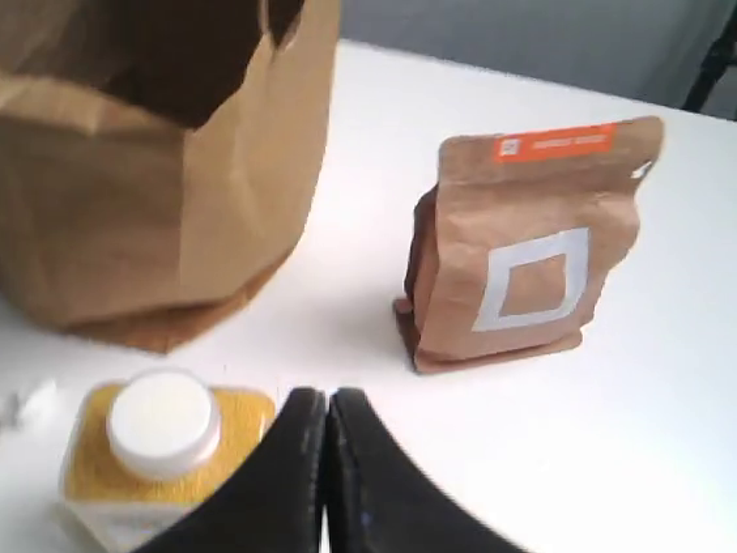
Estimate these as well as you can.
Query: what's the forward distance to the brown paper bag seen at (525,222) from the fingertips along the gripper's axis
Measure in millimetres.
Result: Approx. 248 mm.
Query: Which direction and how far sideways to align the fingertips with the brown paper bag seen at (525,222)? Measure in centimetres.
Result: Close to 11.8 cm right.
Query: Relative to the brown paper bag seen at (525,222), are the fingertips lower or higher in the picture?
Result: The fingertips are lower in the picture.
